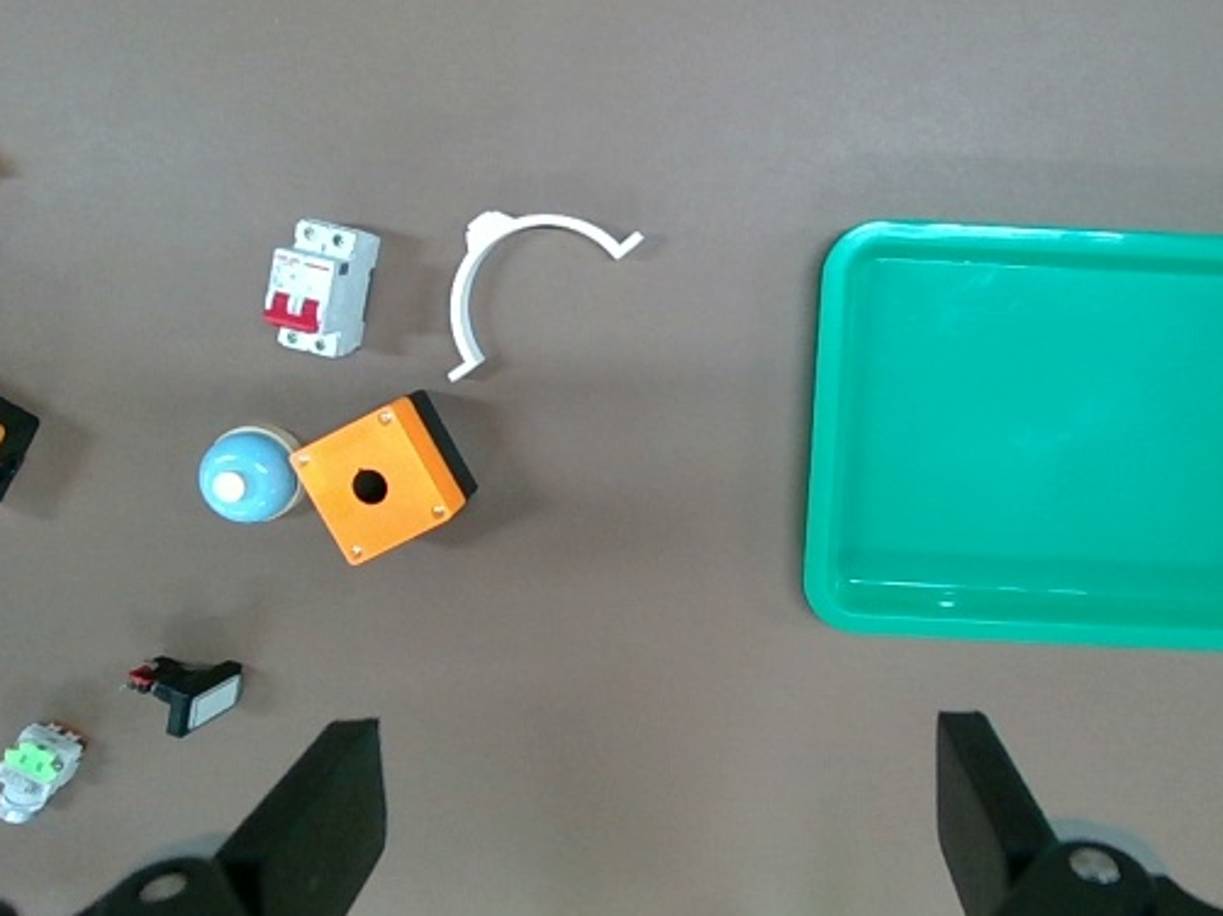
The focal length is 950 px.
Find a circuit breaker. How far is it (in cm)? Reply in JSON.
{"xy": [317, 286], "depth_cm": 54.3}
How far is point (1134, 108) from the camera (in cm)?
57.4
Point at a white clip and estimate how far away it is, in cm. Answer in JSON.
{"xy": [490, 225], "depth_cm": 58.4}
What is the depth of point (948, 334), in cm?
60.1
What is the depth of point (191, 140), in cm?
59.4
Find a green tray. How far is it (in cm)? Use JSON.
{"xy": [1082, 432], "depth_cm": 60.9}
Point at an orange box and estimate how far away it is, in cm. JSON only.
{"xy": [383, 481], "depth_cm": 57.4}
